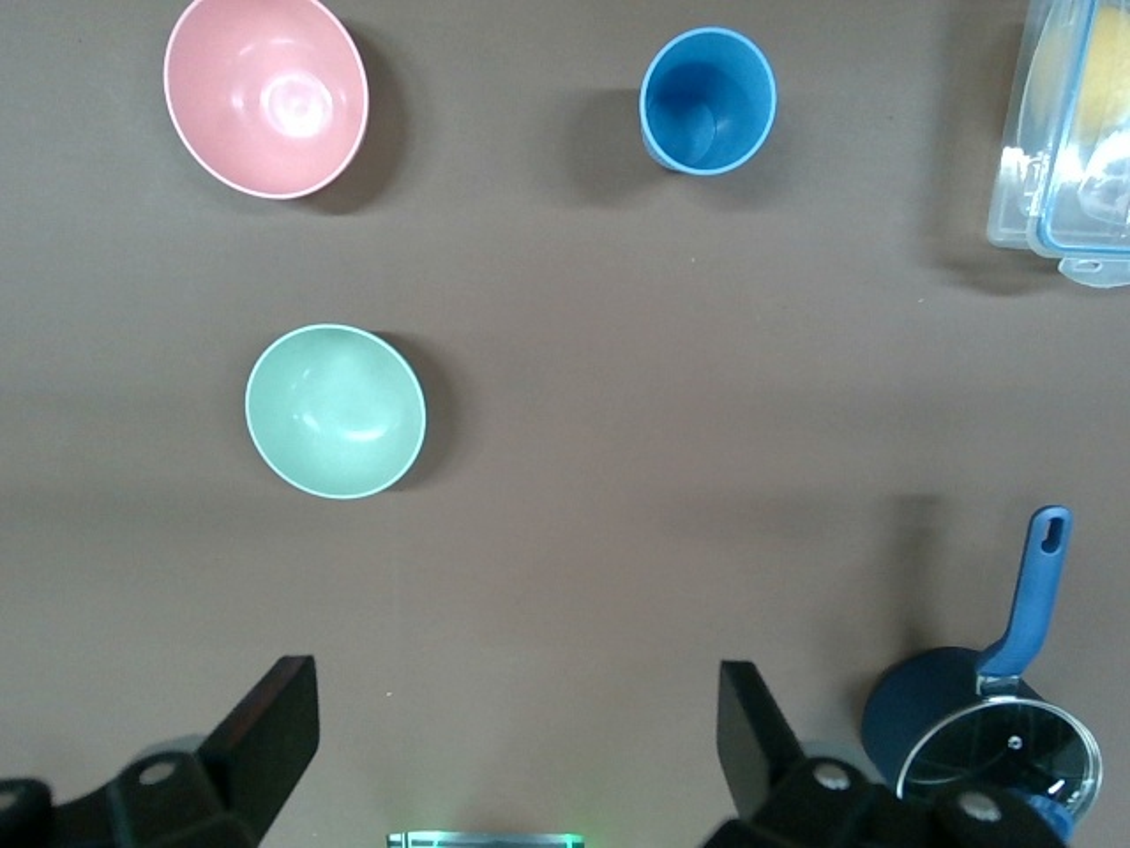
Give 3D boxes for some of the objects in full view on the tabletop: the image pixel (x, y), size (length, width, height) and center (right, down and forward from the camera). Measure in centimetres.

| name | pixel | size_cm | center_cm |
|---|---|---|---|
| blue cup | [708, 99] | [7.2, 6.5, 8.1] | [8.2, -18.8, 41.1] |
| green bowl | [336, 412] | [12.1, 12.0, 1.9] | [-16.2, -0.8, 49.1] |

